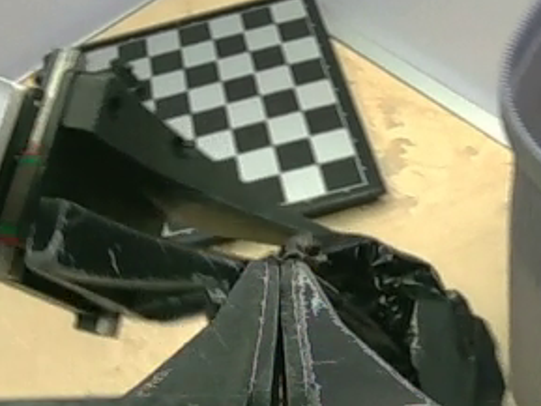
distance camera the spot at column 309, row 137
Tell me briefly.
From the lens, the spot at column 309, row 137 is about 27.3 in away.

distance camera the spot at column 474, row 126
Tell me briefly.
From the lens, the spot at column 474, row 126 is about 27.3 in away.

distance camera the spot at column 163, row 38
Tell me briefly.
From the lens, the spot at column 163, row 38 is about 32.4 in away.

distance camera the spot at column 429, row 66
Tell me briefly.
From the lens, the spot at column 429, row 66 is about 29.4 in away.

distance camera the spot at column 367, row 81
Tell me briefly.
From the lens, the spot at column 367, row 81 is about 29.7 in away.

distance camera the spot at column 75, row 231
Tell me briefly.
From the lens, the spot at column 75, row 231 is about 8.7 in away.

